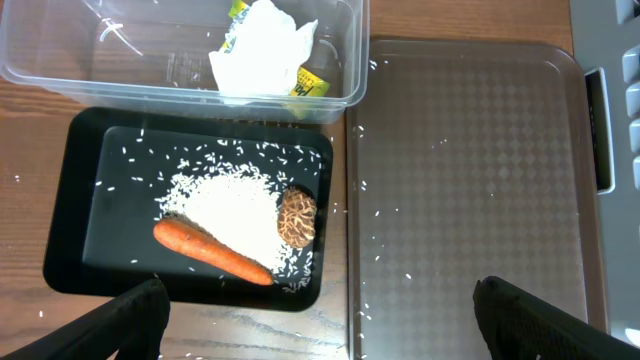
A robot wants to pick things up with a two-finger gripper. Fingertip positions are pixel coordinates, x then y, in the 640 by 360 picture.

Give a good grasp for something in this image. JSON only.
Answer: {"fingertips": [[209, 272], [227, 233]]}

